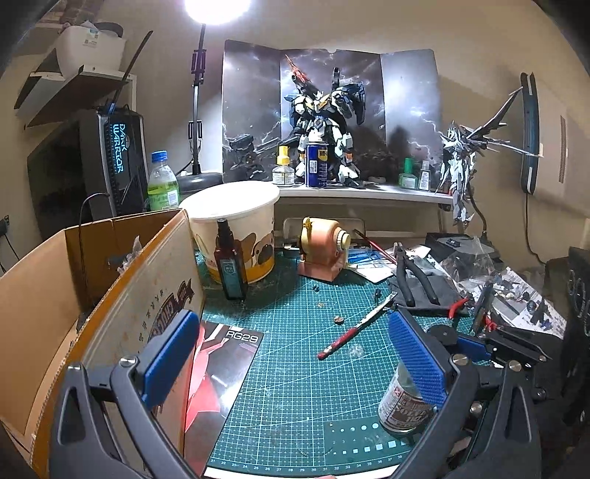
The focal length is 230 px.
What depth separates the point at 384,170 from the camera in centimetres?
56.0

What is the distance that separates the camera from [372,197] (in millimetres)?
447

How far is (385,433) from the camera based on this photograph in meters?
0.149

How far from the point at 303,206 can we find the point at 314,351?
1.227 ft

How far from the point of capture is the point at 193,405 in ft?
0.582

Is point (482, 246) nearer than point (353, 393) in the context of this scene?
No

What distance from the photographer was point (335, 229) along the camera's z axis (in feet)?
1.226

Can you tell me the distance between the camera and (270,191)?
372mm

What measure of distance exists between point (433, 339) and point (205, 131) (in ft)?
1.916

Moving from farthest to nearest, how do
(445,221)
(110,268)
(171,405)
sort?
1. (445,221)
2. (110,268)
3. (171,405)

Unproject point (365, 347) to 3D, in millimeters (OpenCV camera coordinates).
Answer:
(90, 126, 259)

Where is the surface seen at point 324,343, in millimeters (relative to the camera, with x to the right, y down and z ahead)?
(38, 123, 270)

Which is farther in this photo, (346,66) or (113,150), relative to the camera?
(346,66)

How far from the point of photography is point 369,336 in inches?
10.88

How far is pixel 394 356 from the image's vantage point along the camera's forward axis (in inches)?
9.38

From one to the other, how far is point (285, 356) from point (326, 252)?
18.5 cm

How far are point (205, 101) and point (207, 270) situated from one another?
0.413 metres

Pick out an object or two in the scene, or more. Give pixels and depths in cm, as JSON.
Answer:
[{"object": "white pug bucket", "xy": [236, 228], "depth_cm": 31.8}, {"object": "red-handled knife", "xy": [354, 329], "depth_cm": 28.0}, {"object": "shelf", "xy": [368, 191], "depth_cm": 44.4}, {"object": "booklet", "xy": [221, 368], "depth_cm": 22.9}, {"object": "orange pencil sharpener", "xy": [320, 250], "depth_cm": 37.7}, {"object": "amber spray bottle", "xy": [230, 265], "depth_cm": 31.1}]
